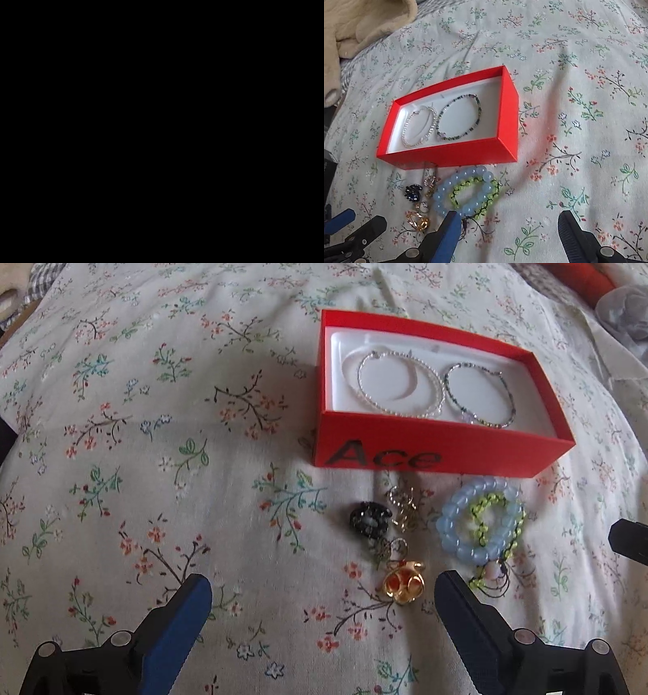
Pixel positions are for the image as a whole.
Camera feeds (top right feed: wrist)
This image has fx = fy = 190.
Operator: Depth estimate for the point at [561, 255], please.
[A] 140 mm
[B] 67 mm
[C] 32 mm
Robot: [A]
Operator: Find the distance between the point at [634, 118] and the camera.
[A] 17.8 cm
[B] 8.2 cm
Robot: [A]
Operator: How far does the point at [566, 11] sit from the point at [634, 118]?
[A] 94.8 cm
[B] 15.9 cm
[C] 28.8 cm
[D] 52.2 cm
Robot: [C]
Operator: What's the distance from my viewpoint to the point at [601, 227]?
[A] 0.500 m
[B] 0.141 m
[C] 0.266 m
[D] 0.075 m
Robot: [B]
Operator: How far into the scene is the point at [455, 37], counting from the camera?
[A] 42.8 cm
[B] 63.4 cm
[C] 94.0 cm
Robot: [A]
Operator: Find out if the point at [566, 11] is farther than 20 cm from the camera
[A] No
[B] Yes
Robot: [B]
